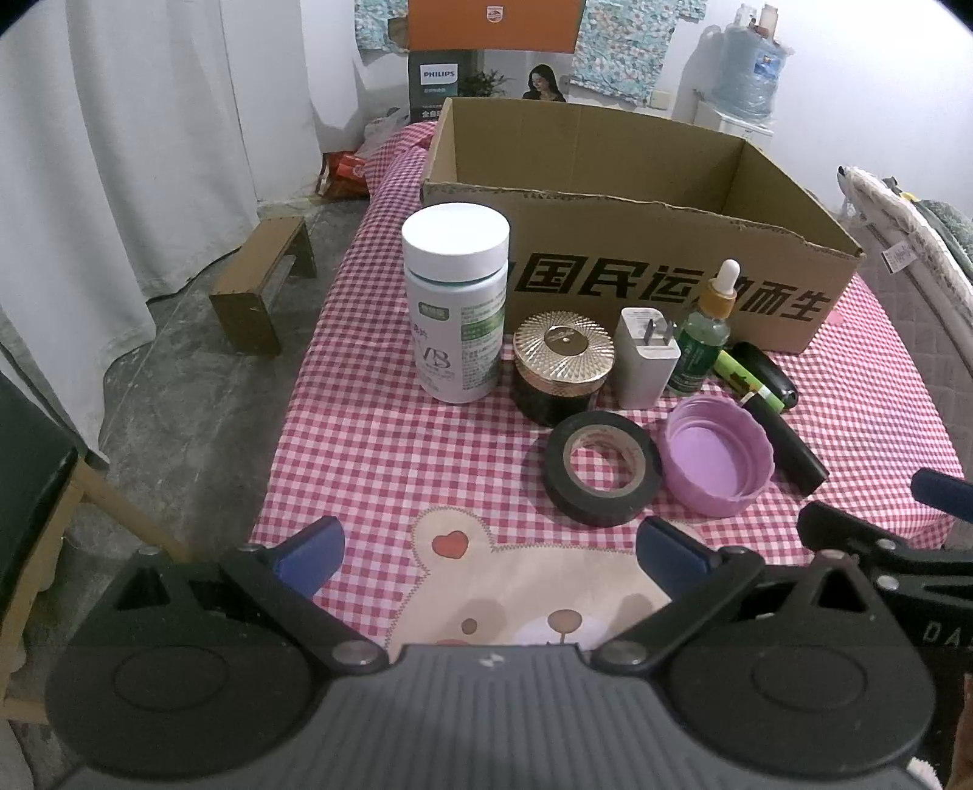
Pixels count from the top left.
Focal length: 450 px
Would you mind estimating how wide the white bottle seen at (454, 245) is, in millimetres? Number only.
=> 48
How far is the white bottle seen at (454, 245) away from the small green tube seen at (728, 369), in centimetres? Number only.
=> 20.9
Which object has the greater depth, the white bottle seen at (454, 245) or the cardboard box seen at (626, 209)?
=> cardboard box
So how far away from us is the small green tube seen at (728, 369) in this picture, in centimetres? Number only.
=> 28.5
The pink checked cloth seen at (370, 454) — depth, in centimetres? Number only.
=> 25.0
